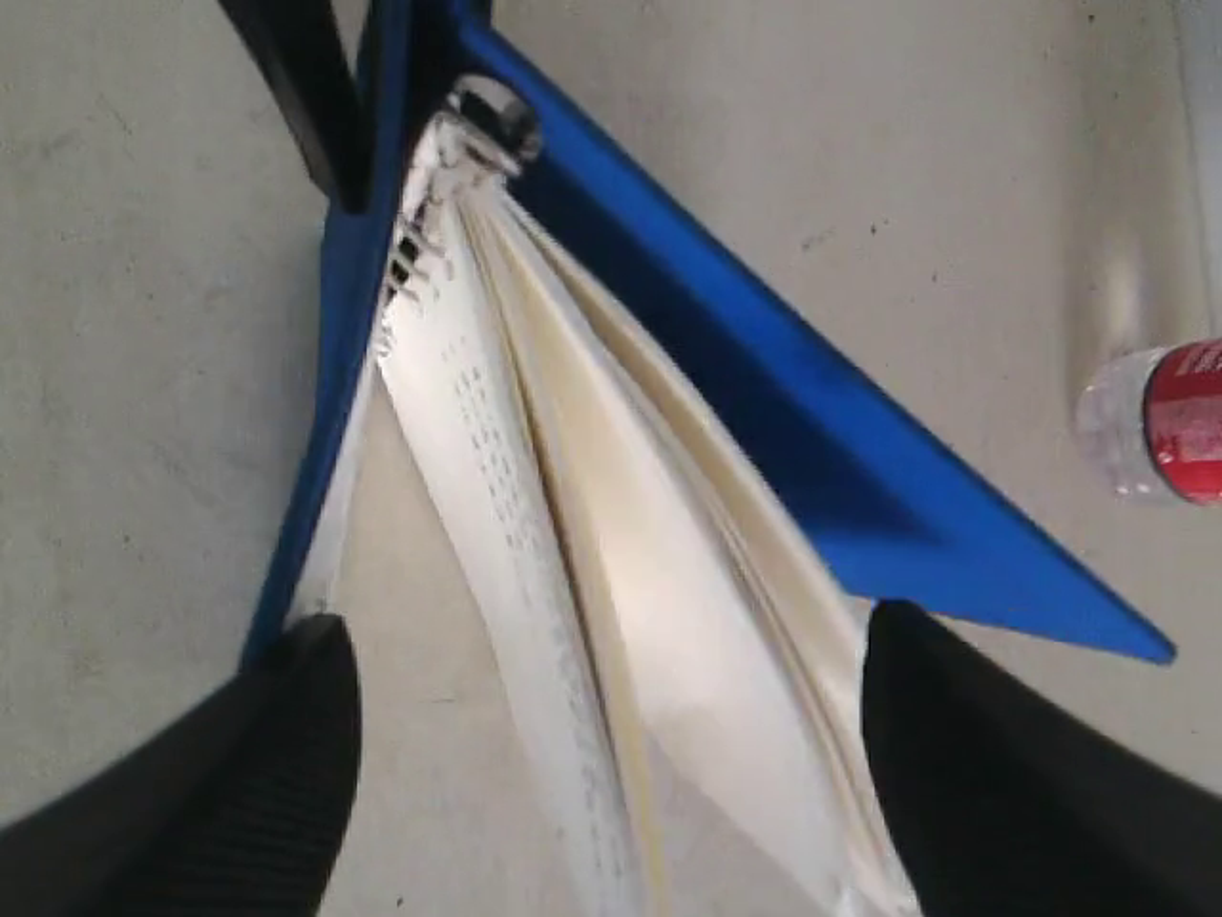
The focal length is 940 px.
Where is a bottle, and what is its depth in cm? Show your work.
Position in the image: (1152, 405)
Opposite edges: (1148, 350), (1148, 501)
Size in pixels = 501 - 350 = 151 px
Actual size ≈ 6.1 cm
Distance from the camera = focal length * actual size / size in pixels = 940 * 6.1 / 151 = 38.0 cm
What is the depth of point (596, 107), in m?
0.340
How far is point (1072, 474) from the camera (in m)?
0.391
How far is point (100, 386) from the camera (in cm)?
27.7
